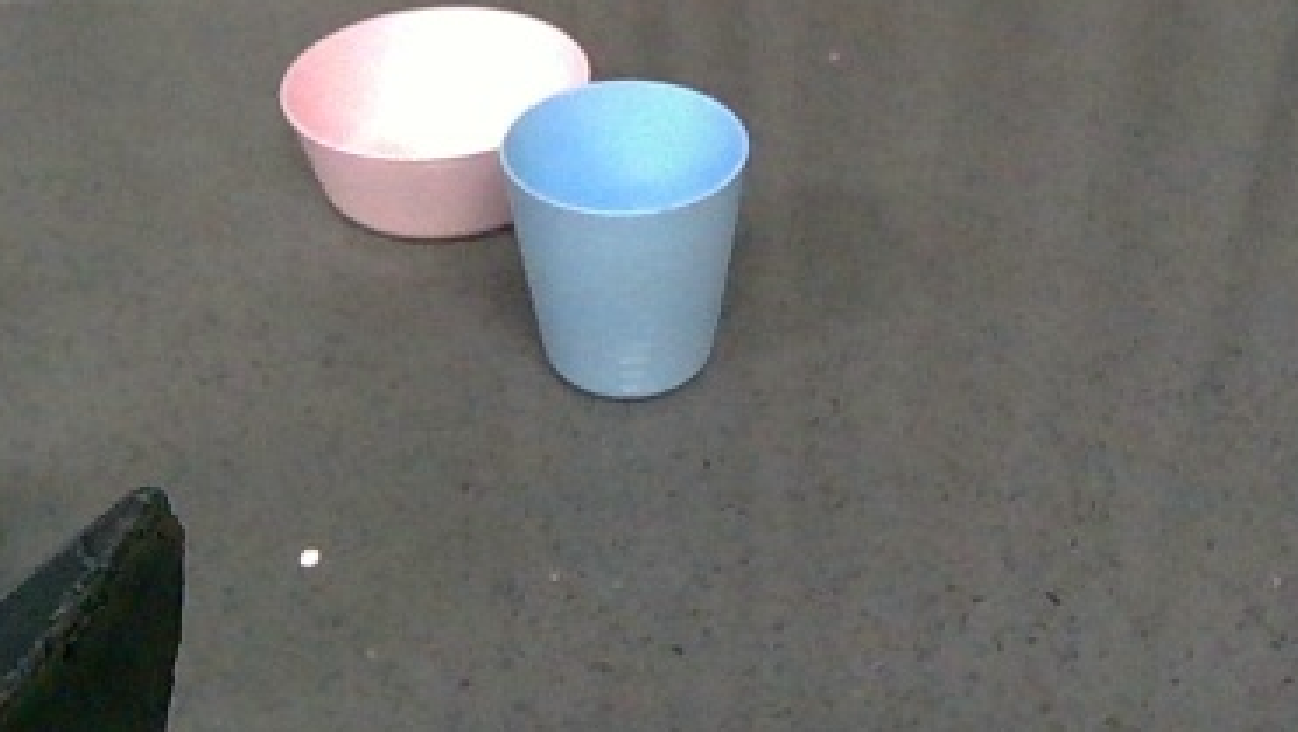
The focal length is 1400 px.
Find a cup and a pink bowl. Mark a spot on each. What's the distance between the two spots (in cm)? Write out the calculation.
Cup: at (624, 173), depth: about 46.8 cm
Pink bowl: at (400, 106), depth: about 58.2 cm
Gap across the image: about 9.9 cm
Depth gap = 58.2 - 46.8 = 11.4 cm
Distance = sqrt(gap across the image^2 + depth gap^2) = sqrt(9.9^2 + 11.4^2) = 15.1 cm
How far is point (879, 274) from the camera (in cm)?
49.9
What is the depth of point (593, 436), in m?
0.43
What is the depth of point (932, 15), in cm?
67.2
